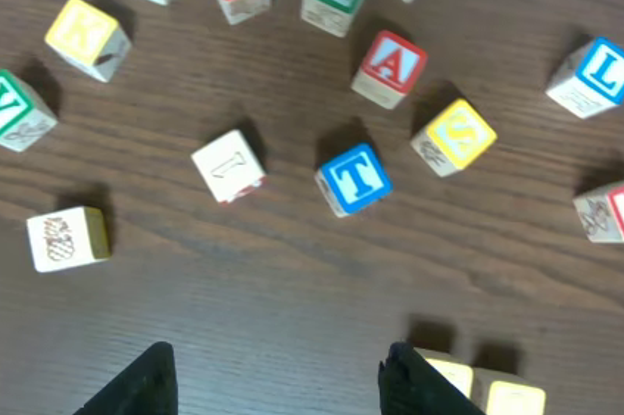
Input: If the camera rolled a full turn around its lens axis, which side of the image would the yellow block at pixel (84, 27) be on, left or right?
Output: Left
Input: When adding a border on one side to centre the pale block at pixel (68, 236), which side gets the border, right or left?
Output: Left
Input: Suppose someone nudged the pale block at pixel (68, 236) closer to the gripper. In the camera's view, would it shift right or left?
Output: Right
